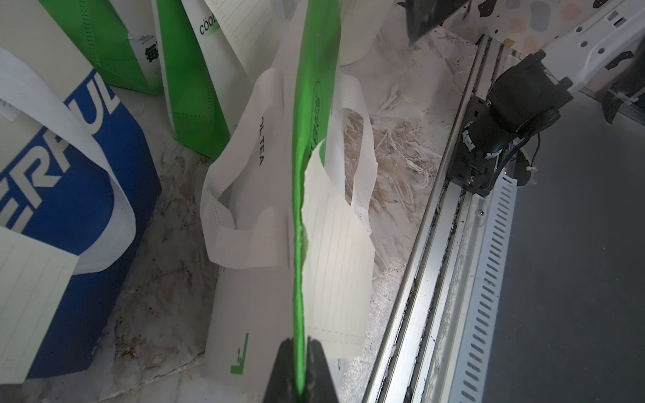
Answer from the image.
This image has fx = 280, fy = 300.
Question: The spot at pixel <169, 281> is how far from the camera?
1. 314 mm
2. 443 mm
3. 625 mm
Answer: 1

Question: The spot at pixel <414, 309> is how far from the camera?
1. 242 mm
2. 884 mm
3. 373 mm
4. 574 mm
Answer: 3

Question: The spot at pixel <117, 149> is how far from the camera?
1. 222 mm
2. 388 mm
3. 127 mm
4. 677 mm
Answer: 1

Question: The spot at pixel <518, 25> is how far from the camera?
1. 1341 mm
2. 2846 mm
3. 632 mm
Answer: 3

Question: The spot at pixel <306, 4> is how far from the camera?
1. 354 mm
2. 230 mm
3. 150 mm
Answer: 3

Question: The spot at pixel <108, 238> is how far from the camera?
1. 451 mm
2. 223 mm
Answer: 2

